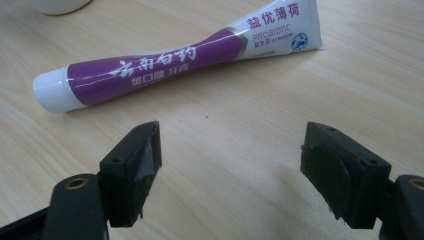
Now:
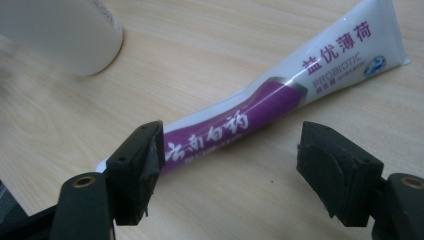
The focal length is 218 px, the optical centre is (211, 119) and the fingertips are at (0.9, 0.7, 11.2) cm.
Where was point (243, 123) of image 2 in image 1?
[191, 54]
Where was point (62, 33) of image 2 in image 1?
out of view
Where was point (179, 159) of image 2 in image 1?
[127, 76]
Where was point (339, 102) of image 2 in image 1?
[271, 66]
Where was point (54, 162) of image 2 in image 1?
out of view
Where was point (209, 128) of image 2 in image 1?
[160, 55]
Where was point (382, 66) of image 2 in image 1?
[305, 43]
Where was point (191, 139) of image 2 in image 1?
[142, 59]
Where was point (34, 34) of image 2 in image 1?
out of view
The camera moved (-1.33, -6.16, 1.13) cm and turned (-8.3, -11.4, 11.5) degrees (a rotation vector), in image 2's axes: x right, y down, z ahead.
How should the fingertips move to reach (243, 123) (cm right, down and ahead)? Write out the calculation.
Same point in image 1: (191, 54)
Lens distortion: small
With the camera's turn undone = (191, 54) rotated by (8.3, 11.4, -11.5) degrees = (218, 20)
Shift in y = 20 - 123 = -103 px
Pixels from centre = 20 - 119 = -99 px
Depth = (focal length × move down - pixels from centre × move ahead) / shift = (218 × (-6.16) - (-99) × 1.13) / (-103) = (-1342.88 - (-111.87)) / (-103) = -1231.01 / (-103) = 12.0 cm
Right of the camera = (x - centre x) × depth / focal length = (243 - 211) × 12.0 / 218 = 1.8 cm
Down from the camera = (y - centre y) × depth / focal length = (123 - 119) × 12.0 / 218 = 0.2 cm
Offset = (right, down, depth) - fingertips = (1.8, 0.2, 12.0) - (0.9, 0.7, 11.2) = (0.9, -0.5, 0.8) cm
Between the fingers? maybe
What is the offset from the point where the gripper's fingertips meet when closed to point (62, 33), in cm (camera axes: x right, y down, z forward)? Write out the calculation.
Same point in image 1: out of view, so can't triangulate
Depth by eye ≈ 16.9 cm
Right of the camera ≈ -11.7 cm
Down from the camera ≈ -6.8 cm
Offset = (right, down, depth) - fingertips = (-11.7, -6.8, 16.9) - (0.9, 0.7, 11.2) = (-12.6, -7.5, 5.7) cm
Between the fingers? no
